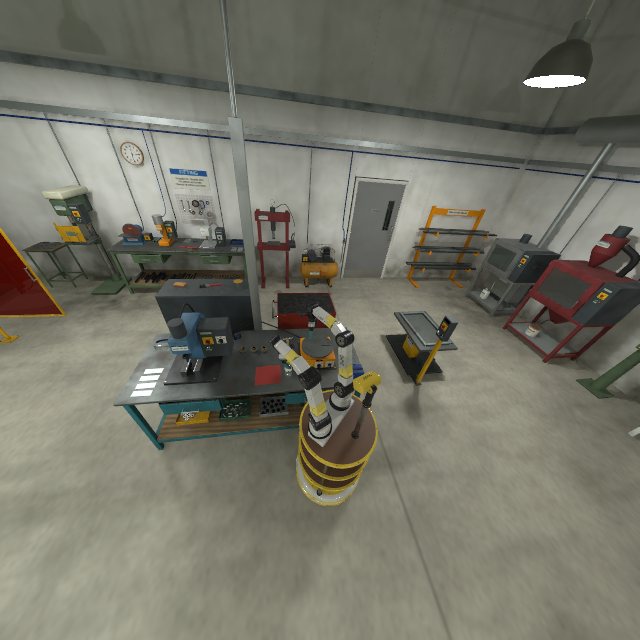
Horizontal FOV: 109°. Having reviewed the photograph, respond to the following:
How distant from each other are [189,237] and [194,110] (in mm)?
1985

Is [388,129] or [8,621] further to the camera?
[388,129]

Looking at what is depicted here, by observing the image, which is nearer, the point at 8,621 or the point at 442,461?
the point at 8,621

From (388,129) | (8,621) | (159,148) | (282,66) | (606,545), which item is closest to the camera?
(8,621)

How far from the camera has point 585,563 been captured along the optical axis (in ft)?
6.032

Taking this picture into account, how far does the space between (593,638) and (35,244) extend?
8075mm

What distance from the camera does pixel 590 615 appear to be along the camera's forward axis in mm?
1624

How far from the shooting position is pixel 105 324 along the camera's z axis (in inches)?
139.80

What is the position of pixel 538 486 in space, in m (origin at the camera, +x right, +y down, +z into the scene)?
(2.187, 1.666, 2.255)

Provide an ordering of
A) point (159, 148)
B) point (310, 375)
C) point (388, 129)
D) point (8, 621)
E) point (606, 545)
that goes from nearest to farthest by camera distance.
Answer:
point (310, 375)
point (8, 621)
point (606, 545)
point (159, 148)
point (388, 129)

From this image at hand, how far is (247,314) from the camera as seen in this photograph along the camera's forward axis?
2471mm

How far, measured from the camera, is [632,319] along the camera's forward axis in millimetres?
3222

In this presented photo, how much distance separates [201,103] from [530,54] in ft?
17.048

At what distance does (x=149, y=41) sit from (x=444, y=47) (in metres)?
4.139

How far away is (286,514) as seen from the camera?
192.4 centimetres

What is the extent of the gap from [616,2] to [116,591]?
881.8 cm

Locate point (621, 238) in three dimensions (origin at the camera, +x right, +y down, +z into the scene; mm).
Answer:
(4096, -1107, 3061)

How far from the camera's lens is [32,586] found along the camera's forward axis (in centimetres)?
152.1

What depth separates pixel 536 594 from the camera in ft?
5.520

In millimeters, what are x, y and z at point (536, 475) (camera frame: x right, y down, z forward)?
(2243, 1611, 2334)

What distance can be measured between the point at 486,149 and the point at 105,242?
7.478 m

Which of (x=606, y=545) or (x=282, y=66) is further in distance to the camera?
(x=282, y=66)

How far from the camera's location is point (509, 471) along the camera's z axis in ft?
7.686
